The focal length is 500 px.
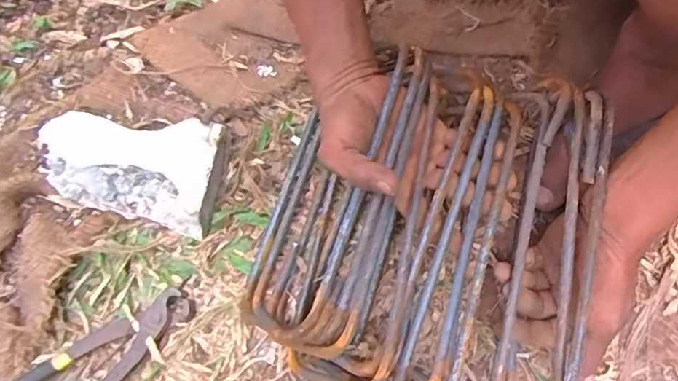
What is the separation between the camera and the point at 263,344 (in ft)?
1.427

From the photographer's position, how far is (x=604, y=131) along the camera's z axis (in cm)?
32.8

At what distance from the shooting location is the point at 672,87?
364mm

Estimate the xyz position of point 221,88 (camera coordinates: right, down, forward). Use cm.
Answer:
(-10.9, -9.9, 49.7)

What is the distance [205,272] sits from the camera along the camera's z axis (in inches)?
17.67

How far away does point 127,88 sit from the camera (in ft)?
1.660

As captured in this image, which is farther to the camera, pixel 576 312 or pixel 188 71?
pixel 188 71

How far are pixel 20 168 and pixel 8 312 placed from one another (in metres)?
0.119

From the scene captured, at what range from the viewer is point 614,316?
31.3 centimetres

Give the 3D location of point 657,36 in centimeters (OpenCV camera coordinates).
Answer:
(25.0, -12.0, 35.2)

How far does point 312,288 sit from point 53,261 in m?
0.205

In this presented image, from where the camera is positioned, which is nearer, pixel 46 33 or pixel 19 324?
pixel 19 324

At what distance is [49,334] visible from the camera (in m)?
0.447

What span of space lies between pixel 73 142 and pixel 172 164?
78 mm

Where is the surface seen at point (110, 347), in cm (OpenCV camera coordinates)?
(-17.6, 12.2, 44.3)

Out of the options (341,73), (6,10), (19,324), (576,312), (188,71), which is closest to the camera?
(576,312)

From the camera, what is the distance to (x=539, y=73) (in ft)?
1.484

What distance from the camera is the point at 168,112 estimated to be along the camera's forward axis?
497mm

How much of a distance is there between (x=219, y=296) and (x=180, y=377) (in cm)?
6.5

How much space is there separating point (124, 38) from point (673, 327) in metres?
0.566

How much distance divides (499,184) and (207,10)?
0.352 meters

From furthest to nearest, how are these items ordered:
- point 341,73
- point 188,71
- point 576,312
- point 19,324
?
point 188,71, point 19,324, point 341,73, point 576,312

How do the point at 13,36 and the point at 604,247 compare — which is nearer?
the point at 604,247
